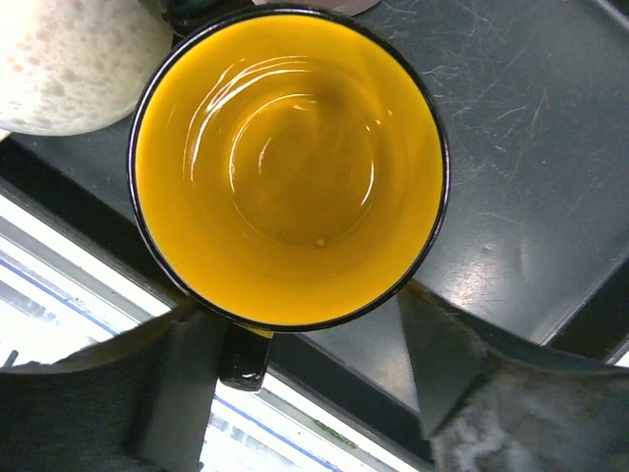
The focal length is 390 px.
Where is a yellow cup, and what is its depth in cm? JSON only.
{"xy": [289, 149], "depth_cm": 15.5}
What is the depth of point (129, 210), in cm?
19.0
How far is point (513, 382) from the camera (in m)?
0.065
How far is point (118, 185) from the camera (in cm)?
18.7
